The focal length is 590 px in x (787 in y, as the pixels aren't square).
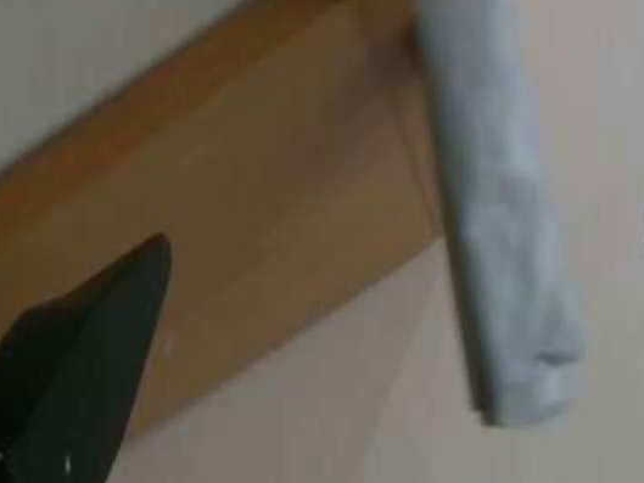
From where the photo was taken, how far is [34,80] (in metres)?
0.150

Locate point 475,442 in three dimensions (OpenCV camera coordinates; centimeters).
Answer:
(10.9, 10.6, 42.2)

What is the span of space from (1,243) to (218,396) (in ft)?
1.041

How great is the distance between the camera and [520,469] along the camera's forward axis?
41.3cm

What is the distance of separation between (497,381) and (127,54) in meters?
0.111

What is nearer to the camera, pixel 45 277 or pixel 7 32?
pixel 7 32

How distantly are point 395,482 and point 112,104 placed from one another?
0.338 m

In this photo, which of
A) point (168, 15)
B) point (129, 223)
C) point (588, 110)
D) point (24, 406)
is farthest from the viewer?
point (588, 110)

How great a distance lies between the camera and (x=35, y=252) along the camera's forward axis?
0.178 metres

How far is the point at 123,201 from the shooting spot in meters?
0.177

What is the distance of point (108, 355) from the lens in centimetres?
10.1

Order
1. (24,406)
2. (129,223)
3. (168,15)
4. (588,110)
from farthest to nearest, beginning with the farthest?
(588,110), (129,223), (168,15), (24,406)

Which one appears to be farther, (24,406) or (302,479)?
(302,479)

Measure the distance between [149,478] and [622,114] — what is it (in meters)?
0.414

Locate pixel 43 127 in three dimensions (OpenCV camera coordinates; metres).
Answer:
(-0.069, -0.022, 0.152)

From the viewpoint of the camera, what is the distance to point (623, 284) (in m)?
0.406

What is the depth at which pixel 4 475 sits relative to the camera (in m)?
0.075

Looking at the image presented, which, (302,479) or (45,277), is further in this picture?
(302,479)

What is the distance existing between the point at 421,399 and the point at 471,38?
0.314m

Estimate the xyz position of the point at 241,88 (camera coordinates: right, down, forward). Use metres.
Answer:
(-0.021, -0.031, 0.157)

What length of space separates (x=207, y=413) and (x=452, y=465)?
0.188 m

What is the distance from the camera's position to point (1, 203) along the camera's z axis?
160 mm

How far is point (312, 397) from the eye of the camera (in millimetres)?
455
